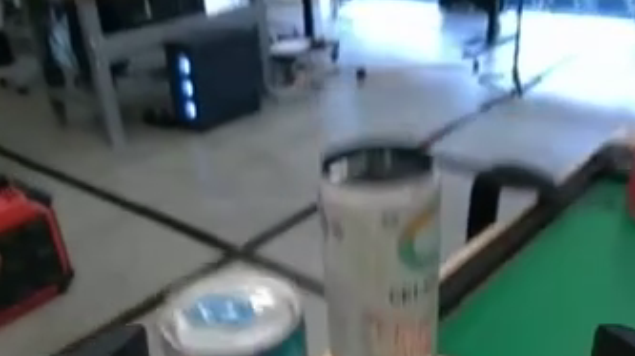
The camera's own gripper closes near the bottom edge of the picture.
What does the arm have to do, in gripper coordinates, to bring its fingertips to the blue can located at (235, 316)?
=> 0.038 m left / 0.040 m down / 0.095 m forward
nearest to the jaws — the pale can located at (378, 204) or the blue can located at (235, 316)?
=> the blue can
